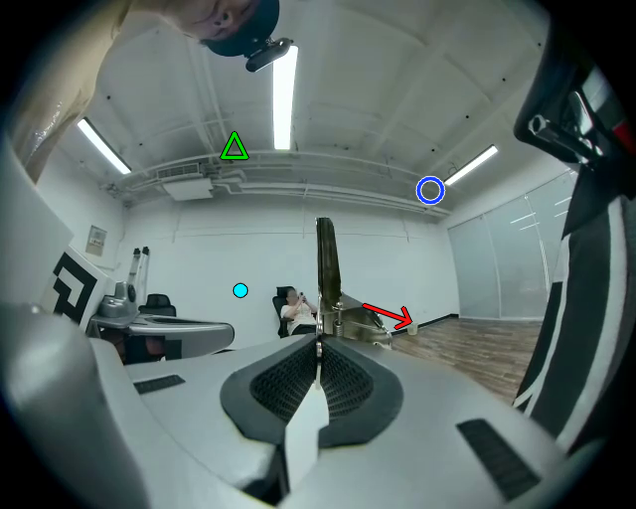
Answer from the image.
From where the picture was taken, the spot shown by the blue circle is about 3.17 metres away.
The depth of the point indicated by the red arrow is 2.76 metres.
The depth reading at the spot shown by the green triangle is 2.10 metres.
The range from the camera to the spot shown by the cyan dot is 2.27 metres.
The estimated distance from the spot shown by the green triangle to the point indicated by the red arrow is 4.86 metres.
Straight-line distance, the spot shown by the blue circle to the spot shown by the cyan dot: 4.85 metres.
